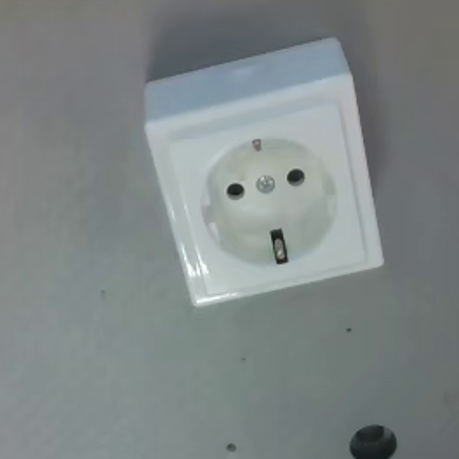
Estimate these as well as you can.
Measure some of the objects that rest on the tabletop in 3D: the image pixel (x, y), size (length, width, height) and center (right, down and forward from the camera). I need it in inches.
white power socket: [263, 171]; [2.4, 2.4, 2.0]; [0.4, -0.8, 13.1] in

